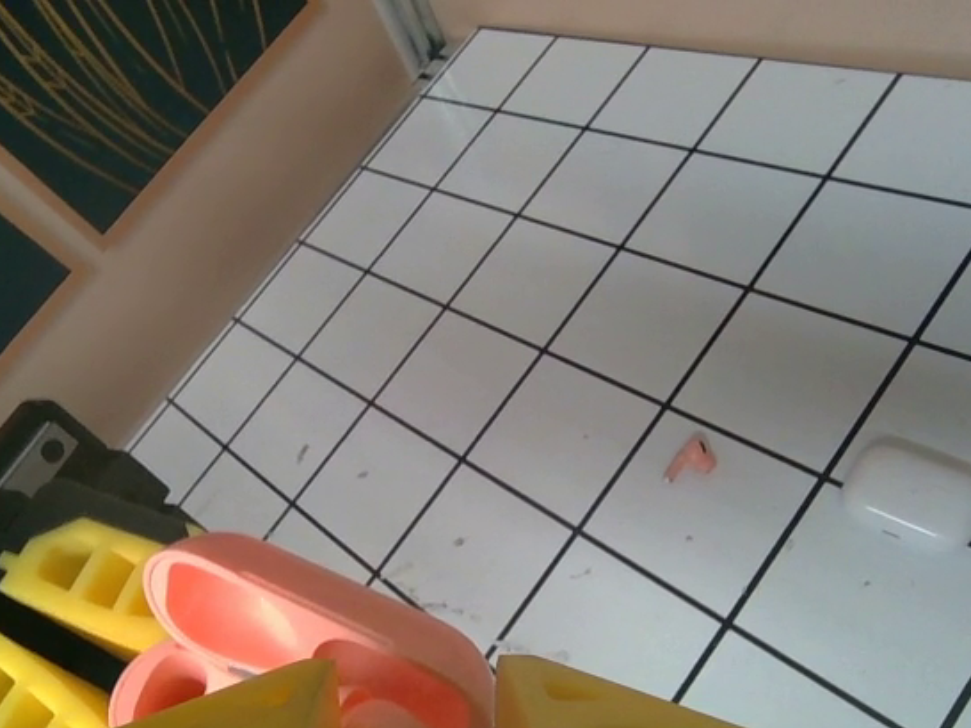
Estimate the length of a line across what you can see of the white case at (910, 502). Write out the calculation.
Actual span ≈ 4.9 cm
Opposite edges: (899, 537), (928, 451)
Span in pixels = √((928 − 899)² + (537 − 451)²) = 91 px
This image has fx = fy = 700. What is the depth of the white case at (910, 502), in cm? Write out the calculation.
Depth = focal length × actual span ÷ span in pixels = 700 × 4.9 ÷ 91 = 37.7 cm
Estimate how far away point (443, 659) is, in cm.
9.7
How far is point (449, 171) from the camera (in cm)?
64.9
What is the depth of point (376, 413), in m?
0.555
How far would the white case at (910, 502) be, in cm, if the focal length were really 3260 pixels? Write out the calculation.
Depth = focal length × actual span ÷ span in pixels = 3260 × 4.9 ÷ 91 = 175.5 cm
